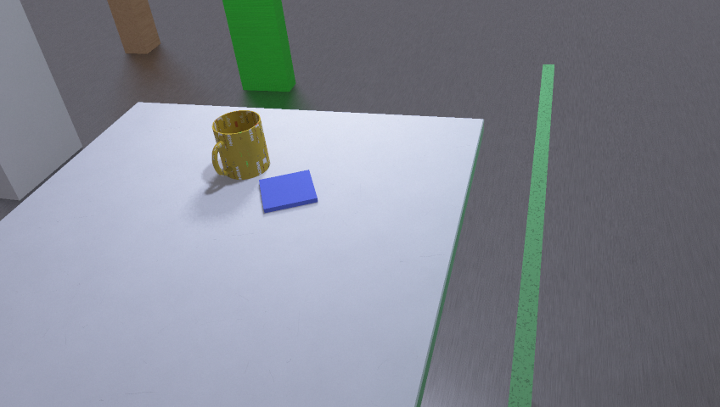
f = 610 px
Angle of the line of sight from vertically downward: 54°
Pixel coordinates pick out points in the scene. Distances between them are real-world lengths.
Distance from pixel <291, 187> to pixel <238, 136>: 12.7 cm
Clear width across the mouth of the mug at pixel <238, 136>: 8.2 cm
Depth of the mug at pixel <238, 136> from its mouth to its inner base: 9.1 cm
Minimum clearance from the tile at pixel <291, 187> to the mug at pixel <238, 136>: 2.5 cm
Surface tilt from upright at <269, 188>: 90°
